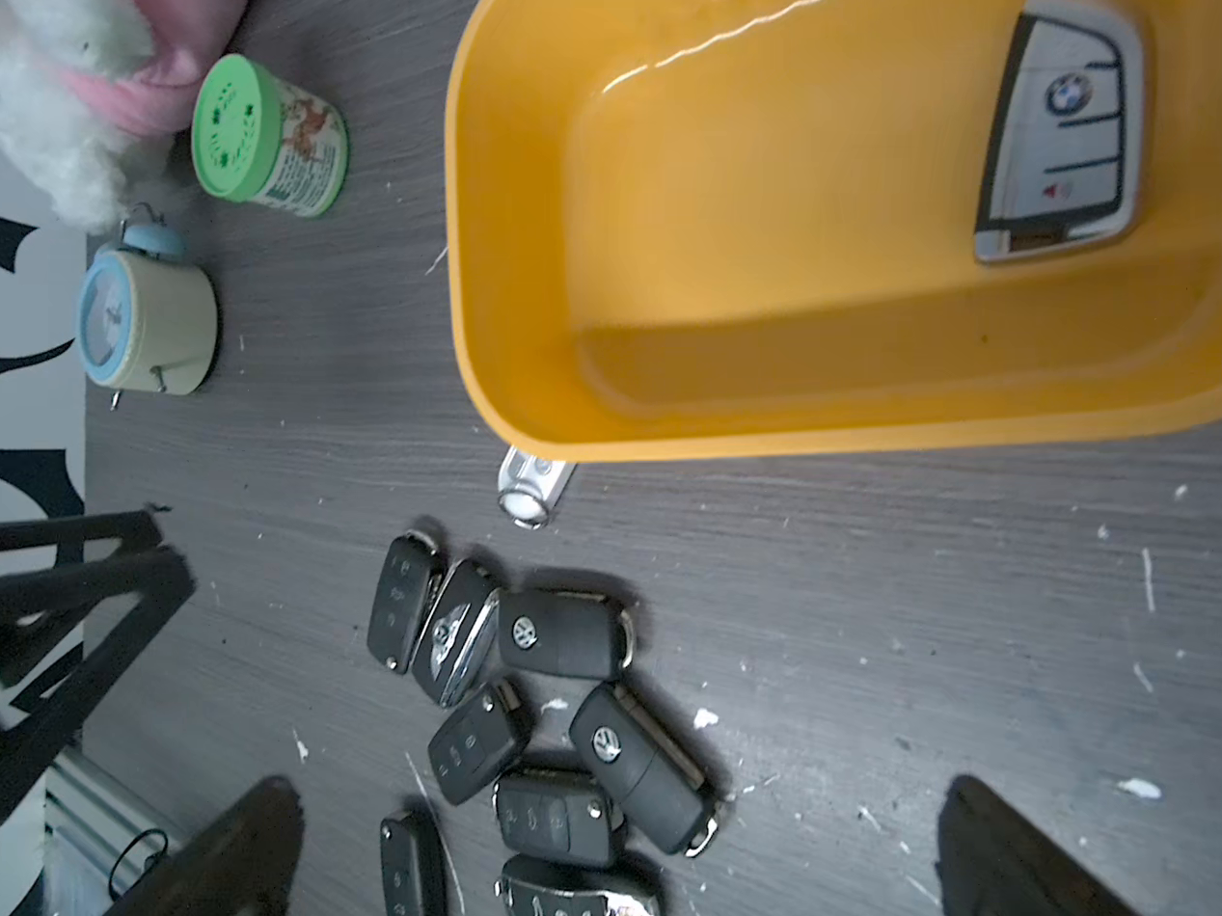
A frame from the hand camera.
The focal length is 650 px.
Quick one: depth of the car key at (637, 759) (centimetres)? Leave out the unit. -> 26.0
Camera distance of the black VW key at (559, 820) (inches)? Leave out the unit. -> 11.0
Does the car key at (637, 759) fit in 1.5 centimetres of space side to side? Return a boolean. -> false
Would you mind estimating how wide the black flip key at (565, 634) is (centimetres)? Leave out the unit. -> 3.5
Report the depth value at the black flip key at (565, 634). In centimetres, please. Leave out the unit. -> 28.1
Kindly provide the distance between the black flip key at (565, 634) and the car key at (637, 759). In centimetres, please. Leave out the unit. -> 5.5
